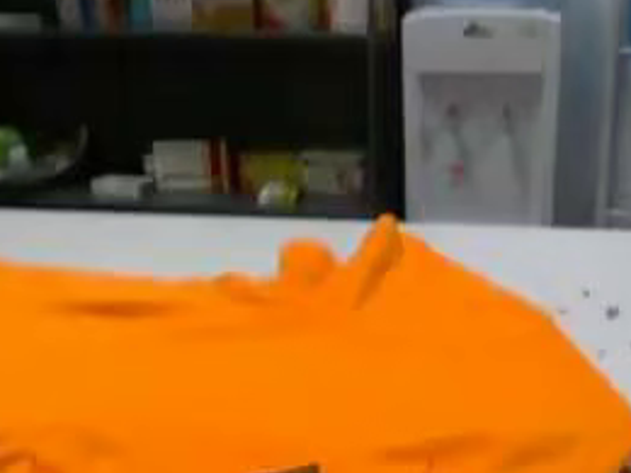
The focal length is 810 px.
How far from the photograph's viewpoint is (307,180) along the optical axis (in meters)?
1.887

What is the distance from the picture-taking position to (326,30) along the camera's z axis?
1686 mm

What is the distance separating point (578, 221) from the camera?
1.847 m

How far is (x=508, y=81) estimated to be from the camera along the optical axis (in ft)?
4.849

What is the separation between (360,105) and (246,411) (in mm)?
1618

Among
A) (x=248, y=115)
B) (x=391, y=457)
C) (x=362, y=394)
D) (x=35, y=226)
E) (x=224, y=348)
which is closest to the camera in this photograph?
(x=391, y=457)

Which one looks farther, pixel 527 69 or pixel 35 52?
pixel 35 52

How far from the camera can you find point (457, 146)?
5.093 feet

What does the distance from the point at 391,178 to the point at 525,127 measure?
1.468 feet

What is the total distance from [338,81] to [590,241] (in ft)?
4.700

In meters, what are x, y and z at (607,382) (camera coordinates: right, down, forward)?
(0.141, 0.070, 0.369)

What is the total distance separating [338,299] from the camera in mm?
491

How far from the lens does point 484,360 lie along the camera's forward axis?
40.4 centimetres

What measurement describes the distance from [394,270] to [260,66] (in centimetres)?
152.7

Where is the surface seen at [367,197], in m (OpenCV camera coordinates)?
(0.124, -0.086, 1.830)

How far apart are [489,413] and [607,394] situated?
2.30 inches

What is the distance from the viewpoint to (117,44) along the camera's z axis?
6.793ft

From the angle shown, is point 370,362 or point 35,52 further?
point 35,52

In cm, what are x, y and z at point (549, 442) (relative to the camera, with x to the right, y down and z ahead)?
(10.0, 8.8, 32.7)

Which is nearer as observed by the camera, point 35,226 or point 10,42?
point 35,226

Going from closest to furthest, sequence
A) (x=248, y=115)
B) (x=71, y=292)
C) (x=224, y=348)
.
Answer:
(x=224, y=348)
(x=71, y=292)
(x=248, y=115)

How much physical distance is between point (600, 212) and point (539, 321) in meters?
1.314

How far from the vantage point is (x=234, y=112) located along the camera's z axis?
2.042 m
